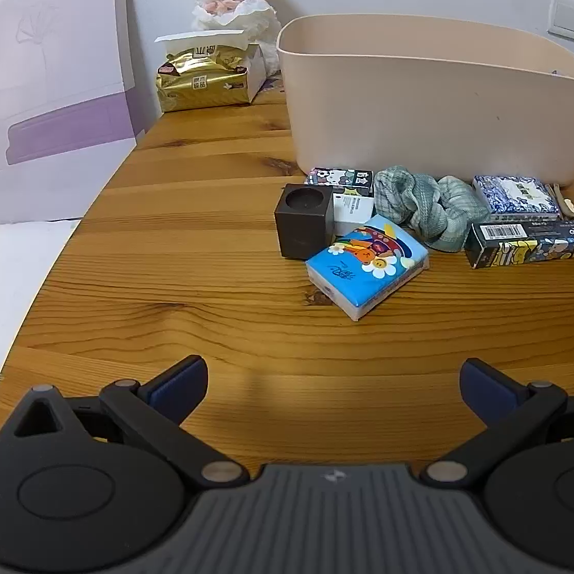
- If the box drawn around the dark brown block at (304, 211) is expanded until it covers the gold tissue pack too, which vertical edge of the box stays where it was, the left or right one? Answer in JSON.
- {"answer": "right"}
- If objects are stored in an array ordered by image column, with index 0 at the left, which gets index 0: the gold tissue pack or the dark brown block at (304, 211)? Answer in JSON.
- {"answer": "the gold tissue pack"}
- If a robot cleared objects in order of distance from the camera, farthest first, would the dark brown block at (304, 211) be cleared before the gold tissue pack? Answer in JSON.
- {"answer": "no"}
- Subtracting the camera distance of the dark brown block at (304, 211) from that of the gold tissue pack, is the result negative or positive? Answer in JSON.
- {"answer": "positive"}
